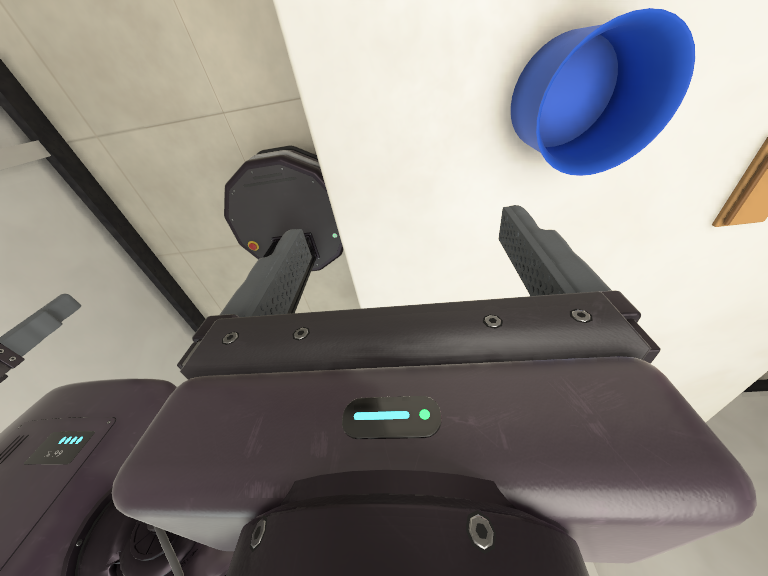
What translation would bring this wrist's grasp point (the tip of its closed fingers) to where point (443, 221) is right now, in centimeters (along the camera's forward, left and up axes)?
(43.8, -11.9, 11.2)

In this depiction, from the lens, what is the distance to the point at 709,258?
2.087 feet

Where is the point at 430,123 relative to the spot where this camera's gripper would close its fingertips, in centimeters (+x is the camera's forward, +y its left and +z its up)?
(32.3, -7.2, 25.4)

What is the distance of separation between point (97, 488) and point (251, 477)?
1.534 feet

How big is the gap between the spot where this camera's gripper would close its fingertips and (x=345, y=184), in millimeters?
440

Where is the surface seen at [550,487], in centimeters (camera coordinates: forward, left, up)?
(4.3, -2.6, -3.1)

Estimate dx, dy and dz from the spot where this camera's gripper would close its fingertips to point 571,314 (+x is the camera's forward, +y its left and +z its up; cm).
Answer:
(-9.2, -3.7, -3.8)

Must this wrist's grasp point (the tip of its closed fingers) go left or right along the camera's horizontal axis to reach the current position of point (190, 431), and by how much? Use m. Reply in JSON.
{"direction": "left", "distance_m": 0.049}

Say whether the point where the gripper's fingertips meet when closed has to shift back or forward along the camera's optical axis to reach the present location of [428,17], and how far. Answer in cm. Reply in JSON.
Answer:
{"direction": "forward", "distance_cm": 24.0}

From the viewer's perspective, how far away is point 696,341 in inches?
31.98

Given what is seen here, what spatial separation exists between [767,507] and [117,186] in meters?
3.985

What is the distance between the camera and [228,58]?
1031mm

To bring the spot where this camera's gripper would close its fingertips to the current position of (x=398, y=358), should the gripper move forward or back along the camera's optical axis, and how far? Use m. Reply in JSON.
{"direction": "back", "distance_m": 0.095}

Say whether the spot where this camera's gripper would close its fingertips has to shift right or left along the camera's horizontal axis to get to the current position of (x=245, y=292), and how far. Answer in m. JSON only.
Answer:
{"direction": "left", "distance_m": 0.067}

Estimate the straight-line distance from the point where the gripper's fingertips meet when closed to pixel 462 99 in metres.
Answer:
0.428

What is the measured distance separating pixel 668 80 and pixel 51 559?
2.889 ft

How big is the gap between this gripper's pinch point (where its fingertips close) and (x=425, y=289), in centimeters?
56.8

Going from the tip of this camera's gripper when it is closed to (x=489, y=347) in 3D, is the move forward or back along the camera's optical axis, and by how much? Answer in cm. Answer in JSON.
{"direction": "back", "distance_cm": 9.6}

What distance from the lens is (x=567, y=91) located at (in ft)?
1.459

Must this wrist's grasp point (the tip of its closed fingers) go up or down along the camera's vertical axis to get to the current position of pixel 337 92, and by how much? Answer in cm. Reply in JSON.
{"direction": "up", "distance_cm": 29.1}
